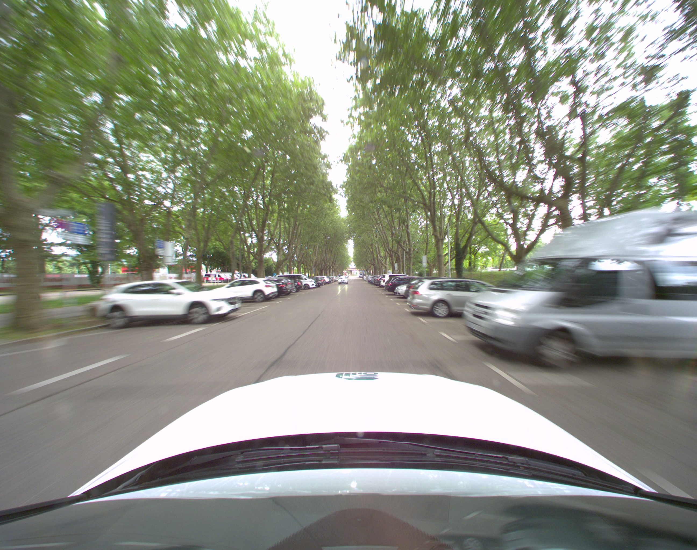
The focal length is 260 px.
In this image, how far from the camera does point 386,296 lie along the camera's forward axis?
18.4 m

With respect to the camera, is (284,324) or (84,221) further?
(84,221)

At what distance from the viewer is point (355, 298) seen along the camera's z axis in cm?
1727

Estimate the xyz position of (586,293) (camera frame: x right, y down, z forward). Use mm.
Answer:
(4408, 367, 4922)

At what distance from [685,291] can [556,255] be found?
1790 millimetres

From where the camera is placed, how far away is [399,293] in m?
17.4

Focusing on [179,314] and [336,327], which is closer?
[336,327]

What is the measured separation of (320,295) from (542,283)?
1655cm

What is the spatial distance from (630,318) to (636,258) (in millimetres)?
971

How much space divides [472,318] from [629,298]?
2.36 m

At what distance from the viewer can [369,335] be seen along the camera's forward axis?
21.8ft

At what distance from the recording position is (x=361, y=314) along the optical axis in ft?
33.2

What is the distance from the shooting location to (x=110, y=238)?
40.5ft

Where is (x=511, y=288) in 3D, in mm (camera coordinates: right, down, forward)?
(2960, 272, 4880)

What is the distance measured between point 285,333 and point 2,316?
14847mm

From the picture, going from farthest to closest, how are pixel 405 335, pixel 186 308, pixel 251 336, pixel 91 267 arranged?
pixel 91 267, pixel 186 308, pixel 251 336, pixel 405 335

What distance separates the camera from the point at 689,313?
418 cm

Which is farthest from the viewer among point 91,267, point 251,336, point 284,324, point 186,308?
point 91,267

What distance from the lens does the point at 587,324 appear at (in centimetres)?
422

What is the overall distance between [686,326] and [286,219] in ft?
80.6

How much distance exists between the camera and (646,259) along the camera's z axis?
412cm

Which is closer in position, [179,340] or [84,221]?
[179,340]

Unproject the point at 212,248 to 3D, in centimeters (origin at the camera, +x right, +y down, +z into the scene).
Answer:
(-3303, -589, 6113)
